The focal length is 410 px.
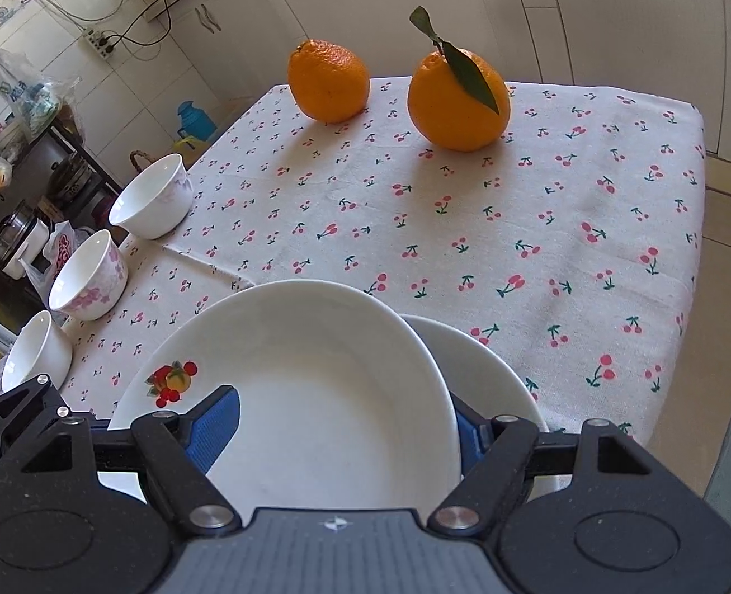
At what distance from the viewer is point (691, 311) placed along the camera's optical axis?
0.603 ft

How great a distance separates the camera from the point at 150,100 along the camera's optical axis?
159.2 cm

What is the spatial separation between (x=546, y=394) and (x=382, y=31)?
1.153 metres

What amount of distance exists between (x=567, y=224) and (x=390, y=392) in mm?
168

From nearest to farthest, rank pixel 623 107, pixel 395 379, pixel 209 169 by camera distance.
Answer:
pixel 395 379 → pixel 623 107 → pixel 209 169

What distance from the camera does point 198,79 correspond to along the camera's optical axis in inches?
67.84

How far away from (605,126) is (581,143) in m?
0.030

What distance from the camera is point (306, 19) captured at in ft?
3.636

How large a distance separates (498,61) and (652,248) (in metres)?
0.913

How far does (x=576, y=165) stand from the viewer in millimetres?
260

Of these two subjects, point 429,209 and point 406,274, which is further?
point 429,209

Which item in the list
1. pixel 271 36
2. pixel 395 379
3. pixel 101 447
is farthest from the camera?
pixel 271 36

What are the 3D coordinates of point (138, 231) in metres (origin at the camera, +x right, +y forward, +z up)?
(-0.246, 0.404, 0.072)

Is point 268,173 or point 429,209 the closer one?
point 429,209

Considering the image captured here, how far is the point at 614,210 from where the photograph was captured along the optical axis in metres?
0.228

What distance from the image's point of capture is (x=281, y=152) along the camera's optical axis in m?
0.433

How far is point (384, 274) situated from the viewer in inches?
10.79

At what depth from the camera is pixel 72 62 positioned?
1.254 meters

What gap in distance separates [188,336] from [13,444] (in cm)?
12.8

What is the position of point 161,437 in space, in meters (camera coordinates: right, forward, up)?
(-0.043, 0.077, -0.030)

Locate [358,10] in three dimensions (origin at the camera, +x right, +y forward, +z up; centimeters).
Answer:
(-0.4, 98.0, 81.1)

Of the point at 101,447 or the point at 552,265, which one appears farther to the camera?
the point at 552,265

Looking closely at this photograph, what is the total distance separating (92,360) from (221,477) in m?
0.309
